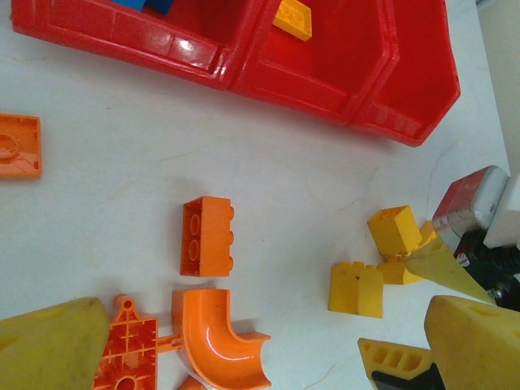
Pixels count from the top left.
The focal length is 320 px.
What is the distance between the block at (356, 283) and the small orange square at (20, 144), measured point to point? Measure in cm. 24.2
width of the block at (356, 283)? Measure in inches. 1.7
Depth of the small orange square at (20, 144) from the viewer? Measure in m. 0.163
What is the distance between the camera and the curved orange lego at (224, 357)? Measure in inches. 7.9
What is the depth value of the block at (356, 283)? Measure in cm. 25.7
